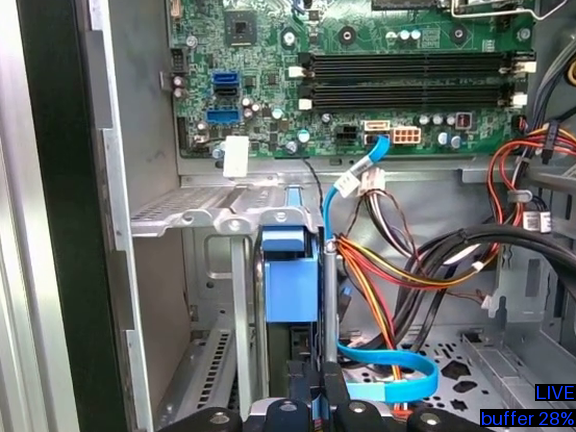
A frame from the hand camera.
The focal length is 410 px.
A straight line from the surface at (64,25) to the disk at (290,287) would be 4.7 inches long.
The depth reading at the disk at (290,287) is 6.5 inches.
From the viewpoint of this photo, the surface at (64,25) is 5.2 inches away.
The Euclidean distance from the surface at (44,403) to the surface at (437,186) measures 15.0 inches.
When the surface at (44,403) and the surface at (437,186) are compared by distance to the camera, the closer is the surface at (437,186).
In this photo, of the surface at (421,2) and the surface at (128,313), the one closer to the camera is the surface at (128,313).
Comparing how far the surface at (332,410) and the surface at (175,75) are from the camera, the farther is the surface at (175,75).
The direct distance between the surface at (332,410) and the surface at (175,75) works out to 9.5 inches.
